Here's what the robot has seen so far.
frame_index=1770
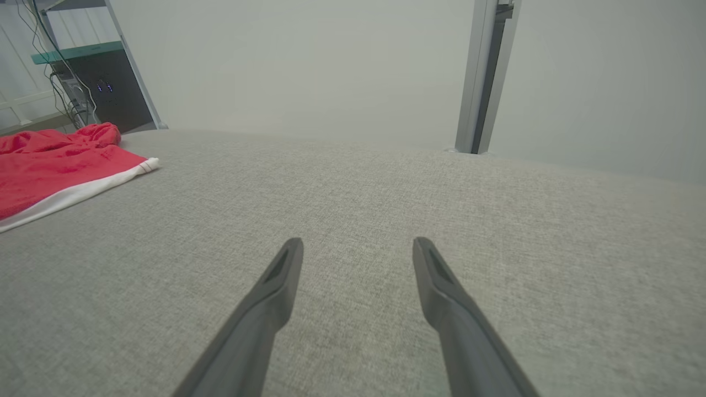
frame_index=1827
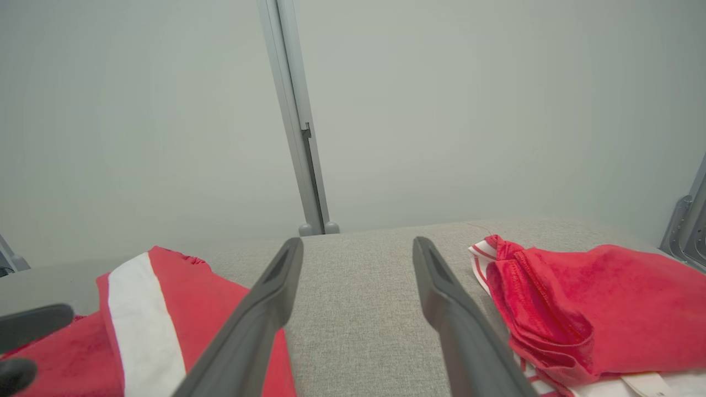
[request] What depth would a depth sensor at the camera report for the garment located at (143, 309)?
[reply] 0.194 metres
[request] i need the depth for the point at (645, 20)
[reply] 0.493 metres
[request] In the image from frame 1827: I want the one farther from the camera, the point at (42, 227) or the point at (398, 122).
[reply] The point at (42, 227)
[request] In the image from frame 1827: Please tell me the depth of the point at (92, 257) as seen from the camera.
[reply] 0.820 metres
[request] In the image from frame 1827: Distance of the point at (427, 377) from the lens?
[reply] 0.184 metres
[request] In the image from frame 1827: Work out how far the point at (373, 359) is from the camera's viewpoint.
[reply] 0.202 metres
